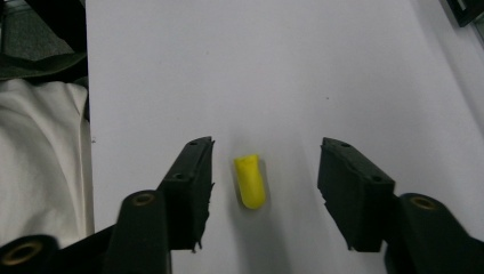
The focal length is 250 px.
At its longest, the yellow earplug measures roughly 2.4 cm.
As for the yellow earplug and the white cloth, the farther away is the white cloth.
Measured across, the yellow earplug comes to 1.1 cm.
